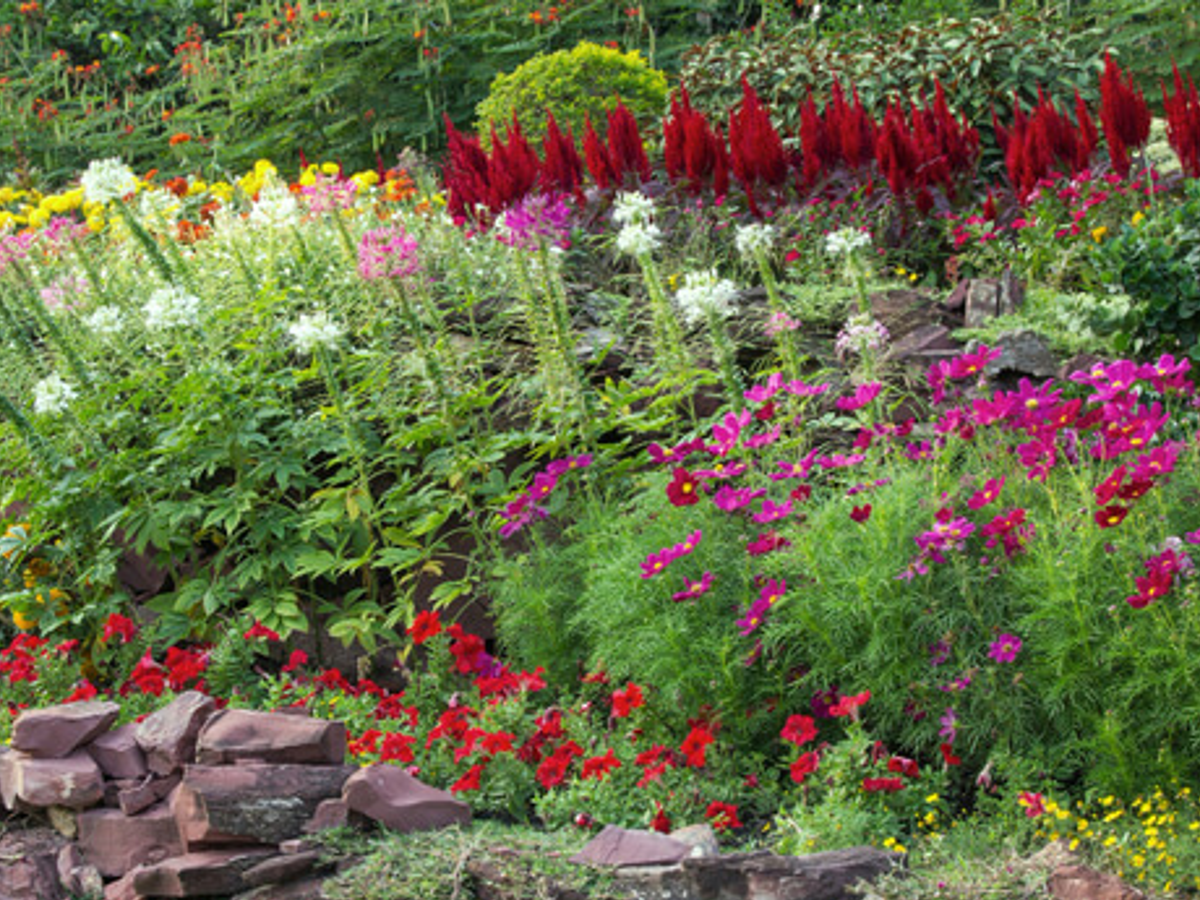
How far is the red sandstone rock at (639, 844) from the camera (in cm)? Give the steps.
Edges: (573, 856), (690, 855)
Physical size ≈ 26.5 cm
Size in pixels = √((690 − 573)² + (856 − 855)²) = 117 px
Focal length ≈ 1600 px
Depth = focal length × physical size ÷ size in pixels = 1600 × 26.5 ÷ 117 = 362.4 cm
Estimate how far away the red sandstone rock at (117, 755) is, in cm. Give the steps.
Edges: (121, 725), (139, 781)
Physical size ≈ 16.2 cm
Size in pixels = √((139 − 121)² + (781 − 725)²) = 59 px
Depth = focal length × physical size ÷ size in pixels = 1600 × 16.2 ÷ 59 = 439.3 cm
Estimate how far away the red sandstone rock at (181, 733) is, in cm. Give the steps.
Edges: (143, 753), (216, 706)
Physical size ≈ 24.0 cm
Size in pixels = √((216 − 143)² + (753 − 706)²) = 87 px
Depth = focal length × physical size ÷ size in pixels = 1600 × 24.0 ÷ 87 = 441.4 cm
